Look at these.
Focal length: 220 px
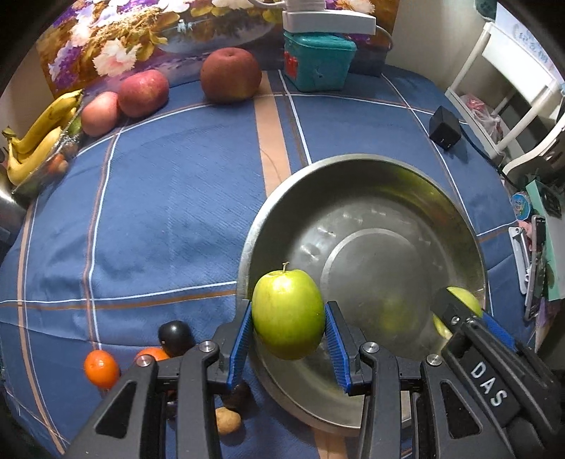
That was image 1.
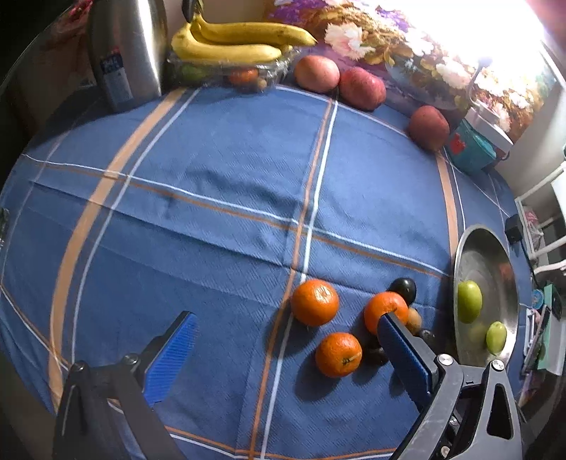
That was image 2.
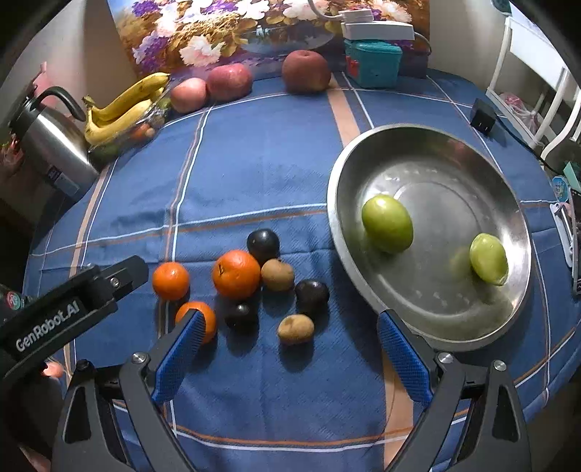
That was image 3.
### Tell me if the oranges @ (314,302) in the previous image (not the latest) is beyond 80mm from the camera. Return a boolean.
True

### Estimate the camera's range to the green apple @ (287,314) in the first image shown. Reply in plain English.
The depth of the green apple @ (287,314) in the first image shown is 96mm.

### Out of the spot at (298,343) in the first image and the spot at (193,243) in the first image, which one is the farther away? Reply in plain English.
In terms of distance to the camera, between the spot at (298,343) in the first image and the spot at (193,243) in the first image the larger belongs to the spot at (193,243) in the first image.

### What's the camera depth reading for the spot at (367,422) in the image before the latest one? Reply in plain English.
The camera depth at the spot at (367,422) in the image before the latest one is 146mm.

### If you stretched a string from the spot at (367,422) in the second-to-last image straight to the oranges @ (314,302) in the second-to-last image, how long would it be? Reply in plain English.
distance from the spot at (367,422) in the second-to-last image to the oranges @ (314,302) in the second-to-last image is roughly 139mm

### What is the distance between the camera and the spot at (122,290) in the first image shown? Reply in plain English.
The picture puts the spot at (122,290) in the first image shown at a depth of 154mm.

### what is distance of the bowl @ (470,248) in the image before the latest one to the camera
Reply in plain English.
The estimated depth of the bowl @ (470,248) in the image before the latest one from the camera is 234mm.

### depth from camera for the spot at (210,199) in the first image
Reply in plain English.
The camera's distance to the spot at (210,199) in the first image comes out to 181mm.

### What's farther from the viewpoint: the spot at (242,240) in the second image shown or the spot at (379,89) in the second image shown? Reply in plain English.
As for the spot at (242,240) in the second image shown and the spot at (379,89) in the second image shown, the farther away is the spot at (379,89) in the second image shown.

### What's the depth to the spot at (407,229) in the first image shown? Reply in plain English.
The spot at (407,229) in the first image shown sits 189mm from the camera.

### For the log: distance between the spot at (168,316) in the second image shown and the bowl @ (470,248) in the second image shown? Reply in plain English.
The straight-line distance between the spot at (168,316) in the second image shown and the bowl @ (470,248) in the second image shown is 377mm.

